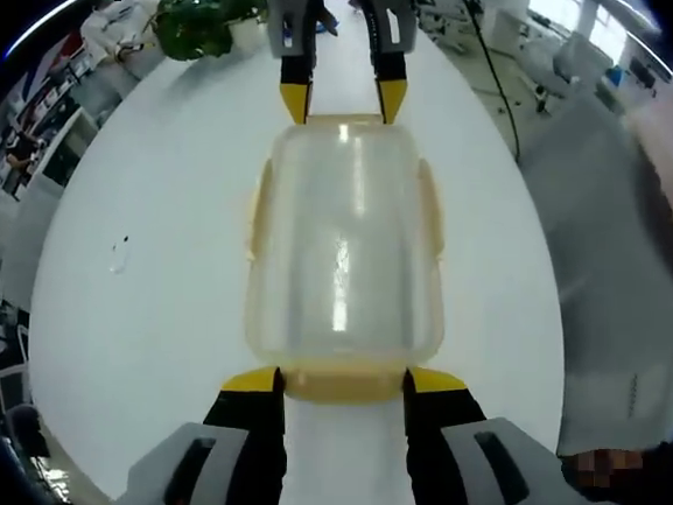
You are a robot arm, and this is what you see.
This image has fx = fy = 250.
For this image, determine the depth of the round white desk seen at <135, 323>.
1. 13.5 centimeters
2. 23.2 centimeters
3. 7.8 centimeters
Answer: 2
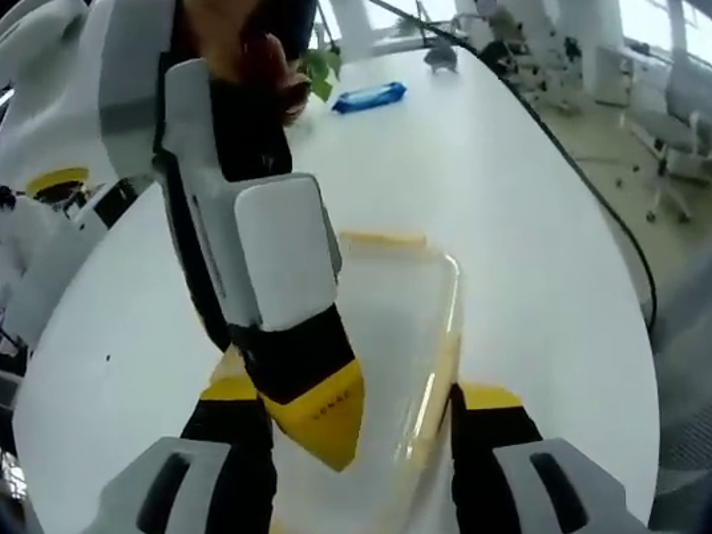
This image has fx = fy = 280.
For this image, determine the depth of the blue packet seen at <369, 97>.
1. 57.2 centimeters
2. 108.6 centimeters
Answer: 1
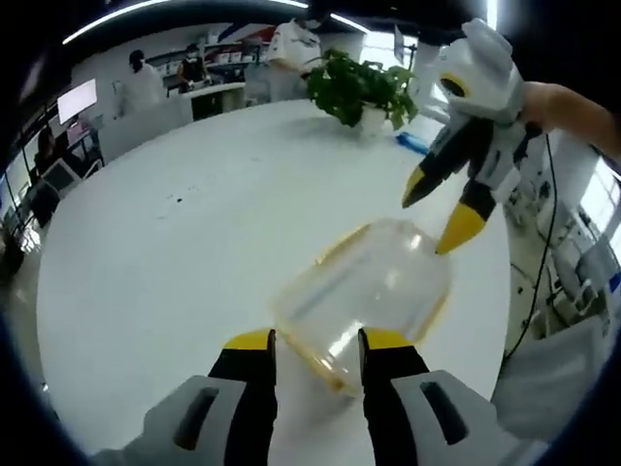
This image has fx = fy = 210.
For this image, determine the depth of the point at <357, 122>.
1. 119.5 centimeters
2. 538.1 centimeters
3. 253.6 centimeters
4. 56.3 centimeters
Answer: 4
